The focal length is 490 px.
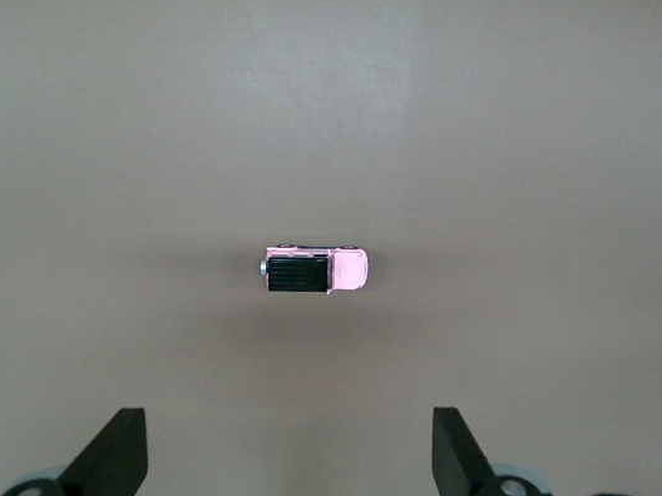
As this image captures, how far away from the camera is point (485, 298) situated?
2.075 ft

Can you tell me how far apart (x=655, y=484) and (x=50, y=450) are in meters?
0.839

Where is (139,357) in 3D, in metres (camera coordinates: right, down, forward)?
(-0.253, 0.145, 0.641)

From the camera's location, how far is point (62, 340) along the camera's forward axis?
0.634 meters

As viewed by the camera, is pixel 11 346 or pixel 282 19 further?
pixel 11 346

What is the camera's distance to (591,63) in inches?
22.64

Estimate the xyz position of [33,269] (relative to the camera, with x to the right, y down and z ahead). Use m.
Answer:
(-0.383, 0.028, 0.614)

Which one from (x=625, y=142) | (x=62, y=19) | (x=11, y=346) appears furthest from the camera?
(x=11, y=346)

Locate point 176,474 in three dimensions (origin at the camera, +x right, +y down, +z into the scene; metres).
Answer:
(-0.215, 0.314, 0.676)

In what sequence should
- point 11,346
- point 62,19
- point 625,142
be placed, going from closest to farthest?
point 62,19
point 625,142
point 11,346

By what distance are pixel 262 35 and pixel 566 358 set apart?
22.23 inches

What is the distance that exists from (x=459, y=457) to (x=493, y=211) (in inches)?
20.75

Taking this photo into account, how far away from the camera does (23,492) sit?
0.107 metres

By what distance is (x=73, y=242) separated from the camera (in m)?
0.608

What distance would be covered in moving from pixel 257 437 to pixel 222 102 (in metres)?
0.445

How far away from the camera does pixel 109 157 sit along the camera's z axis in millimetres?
587

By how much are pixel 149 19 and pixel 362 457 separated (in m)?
0.625

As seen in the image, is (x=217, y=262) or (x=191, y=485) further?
(x=191, y=485)

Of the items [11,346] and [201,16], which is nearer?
[201,16]

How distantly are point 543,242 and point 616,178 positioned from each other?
117 mm

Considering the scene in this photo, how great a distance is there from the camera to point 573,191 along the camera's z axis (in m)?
0.606

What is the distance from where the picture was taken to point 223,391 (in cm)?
65.2

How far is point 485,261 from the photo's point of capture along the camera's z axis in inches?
24.52
